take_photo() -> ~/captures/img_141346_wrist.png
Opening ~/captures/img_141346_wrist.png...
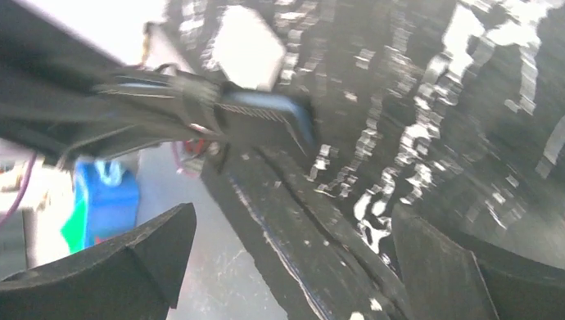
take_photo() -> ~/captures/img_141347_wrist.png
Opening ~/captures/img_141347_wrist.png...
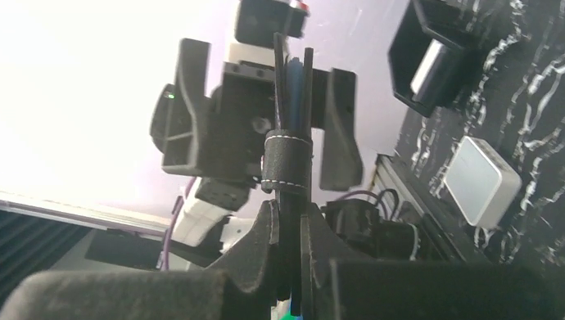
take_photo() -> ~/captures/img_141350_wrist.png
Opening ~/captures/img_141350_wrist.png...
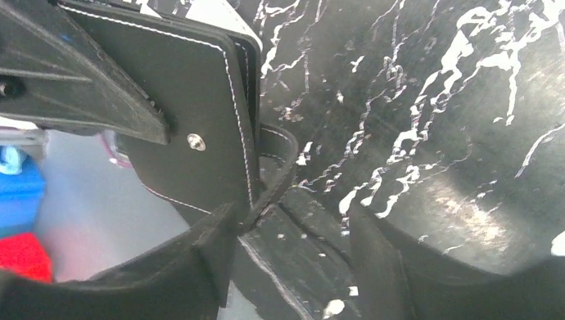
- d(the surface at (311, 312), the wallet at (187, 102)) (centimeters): 30.0
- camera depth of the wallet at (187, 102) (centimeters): 13.2
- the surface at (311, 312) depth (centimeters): 36.3
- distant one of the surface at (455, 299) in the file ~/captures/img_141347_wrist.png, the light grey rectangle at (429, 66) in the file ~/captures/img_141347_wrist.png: light grey rectangle at (429, 66) in the file ~/captures/img_141347_wrist.png
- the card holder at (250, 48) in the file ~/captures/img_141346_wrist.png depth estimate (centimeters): 40.3
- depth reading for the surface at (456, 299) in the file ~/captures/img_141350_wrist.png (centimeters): 4.6
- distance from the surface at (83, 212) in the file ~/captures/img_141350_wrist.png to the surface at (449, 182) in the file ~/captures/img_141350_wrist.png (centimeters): 62.1
